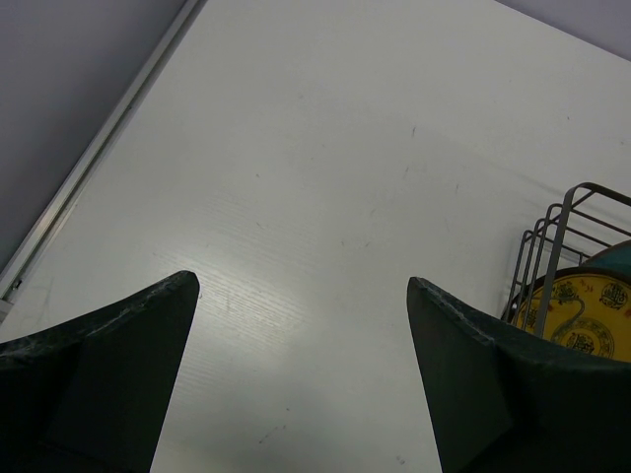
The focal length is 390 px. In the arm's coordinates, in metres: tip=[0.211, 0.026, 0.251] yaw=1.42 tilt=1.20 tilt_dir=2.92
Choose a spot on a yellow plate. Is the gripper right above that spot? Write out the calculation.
Yellow plate: at (601, 330)
Going straight down, the gripper lands at: (267, 331)
Gap right in the image ≈ 0.291 m
Gap up in the image ≈ -0.001 m
Image right, in the arm's axes = (cos(yaw), sin(yaw)) = (cos(1.42), sin(1.42)) = (0.150, 0.989)
Image up, in the arm's axes = (-sin(yaw), cos(yaw)) = (-0.989, 0.150)
Move = gap right × image right + gap up × image up = 0.291 × (0.150, 0.989) + (-0.001) × (-0.989, 0.150) = (0.045, 0.288) m
Target = tip + move = (0.211, 0.026) + (0.045, 0.288) = (0.256, 0.314) m
Length of the move = √(0.045² + 0.288²) = 0.291 m
Lined up (within 0.02 m)? 0.291 ≥ 0.02, so no
